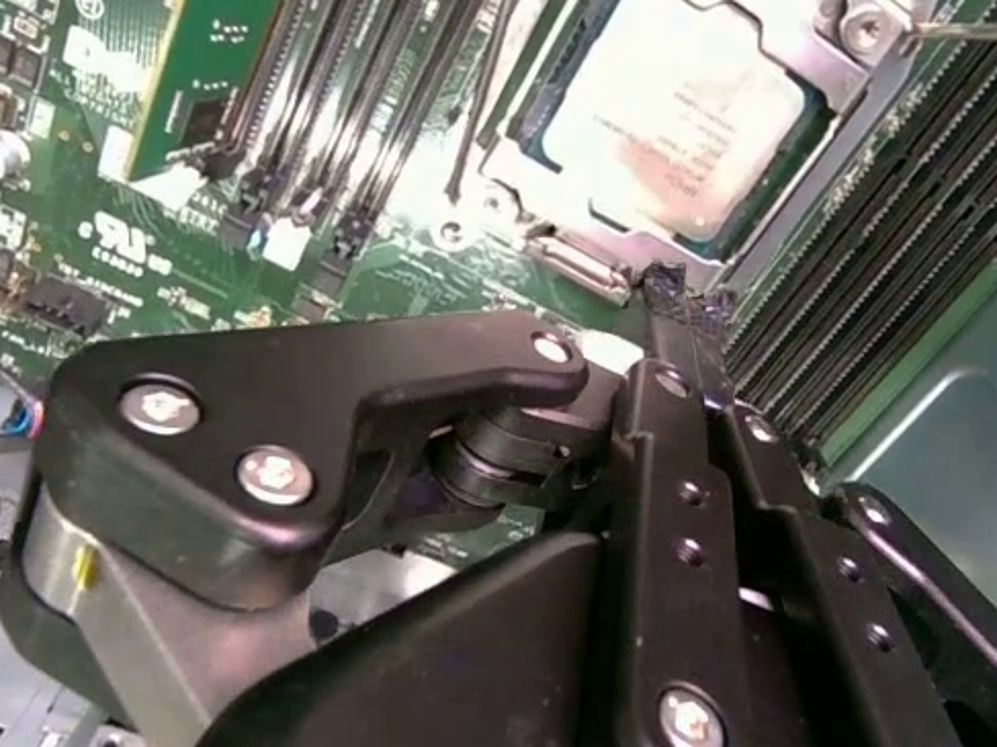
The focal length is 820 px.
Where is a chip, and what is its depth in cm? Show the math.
Pixel: (674, 119)
Opposite edges: (605, 216), (740, 13)
Apparent span = sqrt((740 - 605)**2 + (216 - 13)**2) = 244 px
Actual span ~ 4.8 cm
Depth = focal length * actual span / apparent span = 820 * 4.8 / 244 = 16.1 cm
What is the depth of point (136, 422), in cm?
6.8
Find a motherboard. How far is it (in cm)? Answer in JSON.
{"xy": [238, 113], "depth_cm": 16.3}
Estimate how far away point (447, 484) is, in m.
0.108
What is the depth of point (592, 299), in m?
0.195
